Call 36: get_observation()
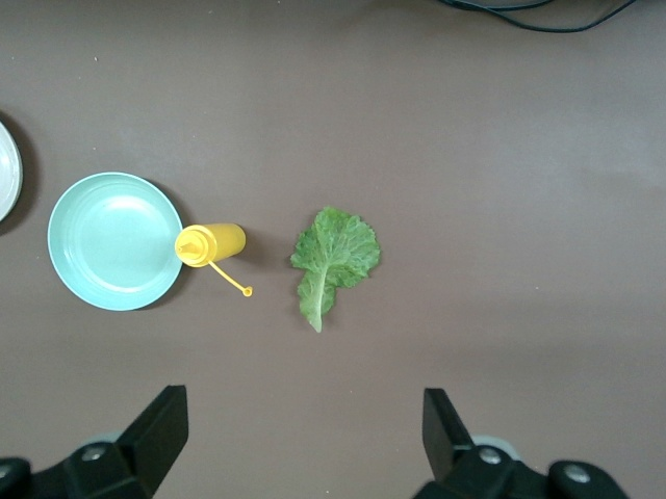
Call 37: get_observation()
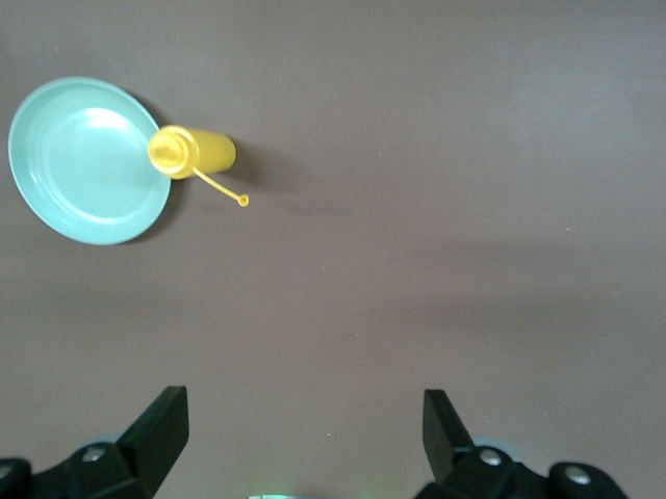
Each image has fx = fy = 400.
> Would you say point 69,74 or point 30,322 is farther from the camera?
Point 30,322, by depth.
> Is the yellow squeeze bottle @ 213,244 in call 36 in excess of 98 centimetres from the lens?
No.
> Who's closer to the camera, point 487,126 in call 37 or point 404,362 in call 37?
Point 487,126 in call 37 is the nearer one.
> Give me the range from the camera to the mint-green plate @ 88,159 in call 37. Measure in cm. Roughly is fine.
Looks like 51 centimetres.
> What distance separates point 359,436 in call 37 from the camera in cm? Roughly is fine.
About 61 centimetres from the camera.
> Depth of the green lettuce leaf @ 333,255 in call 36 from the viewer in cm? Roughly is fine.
That's 57 centimetres.
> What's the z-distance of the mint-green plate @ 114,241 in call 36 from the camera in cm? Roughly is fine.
It's roughly 59 centimetres from the lens.
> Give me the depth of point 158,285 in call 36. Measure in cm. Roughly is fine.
Roughly 58 centimetres.
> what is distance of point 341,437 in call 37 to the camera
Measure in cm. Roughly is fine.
Roughly 61 centimetres.
